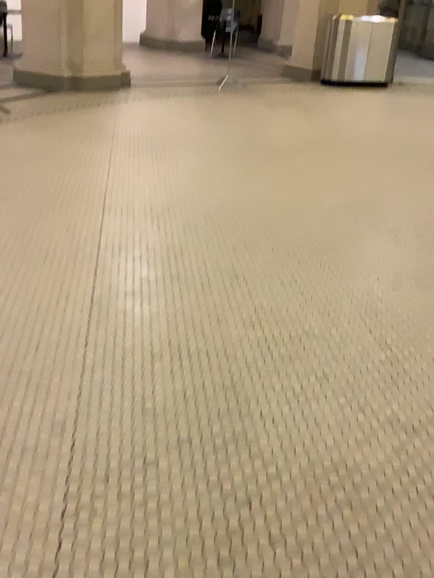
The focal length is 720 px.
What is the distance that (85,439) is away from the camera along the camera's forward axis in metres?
2.44

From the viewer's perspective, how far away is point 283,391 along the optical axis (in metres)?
2.83

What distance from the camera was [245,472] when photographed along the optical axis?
2332mm

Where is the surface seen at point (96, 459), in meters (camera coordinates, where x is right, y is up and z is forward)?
(-0.39, -0.56, 2.34)

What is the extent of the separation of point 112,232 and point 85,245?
0.29 m

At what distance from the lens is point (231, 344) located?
3.17 metres

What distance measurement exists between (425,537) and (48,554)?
3.55 feet

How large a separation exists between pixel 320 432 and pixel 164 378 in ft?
2.16

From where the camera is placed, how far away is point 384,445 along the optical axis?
8.31 feet

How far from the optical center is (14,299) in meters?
3.44

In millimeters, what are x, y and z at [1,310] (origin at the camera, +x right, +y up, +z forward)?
(-1000, -99, 3329)

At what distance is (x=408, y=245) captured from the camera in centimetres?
460

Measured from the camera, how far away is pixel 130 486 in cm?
222

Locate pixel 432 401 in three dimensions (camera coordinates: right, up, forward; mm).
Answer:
(850, -446, 2846)

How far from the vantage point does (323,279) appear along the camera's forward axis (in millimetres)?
3965
